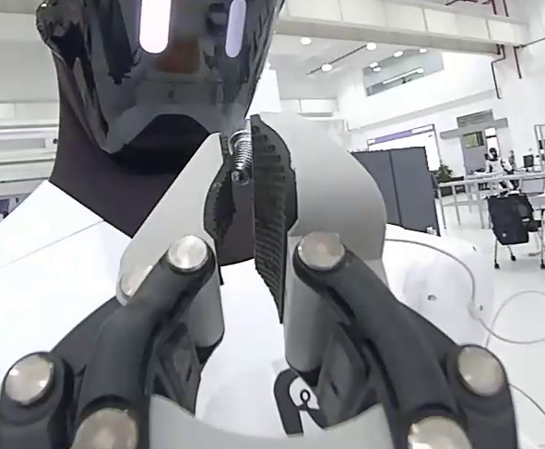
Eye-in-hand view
how much farther pixel (313, 55) is than pixel (408, 398)	236.6 inches
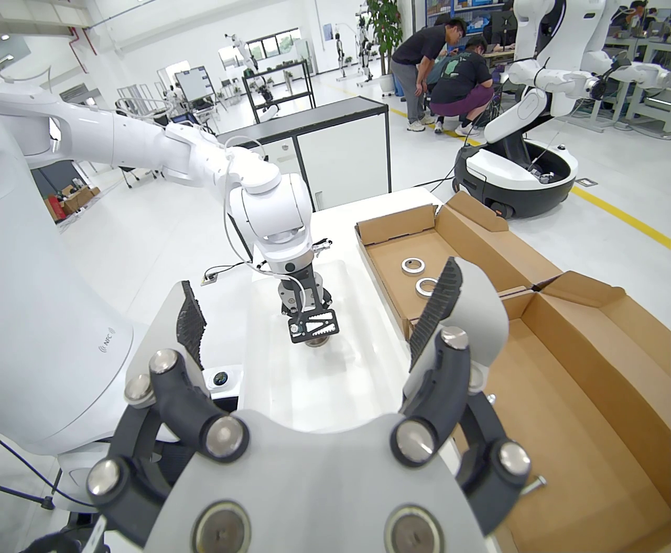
how much farther pixel (428, 97) is than pixel (537, 351)	114.2 inches
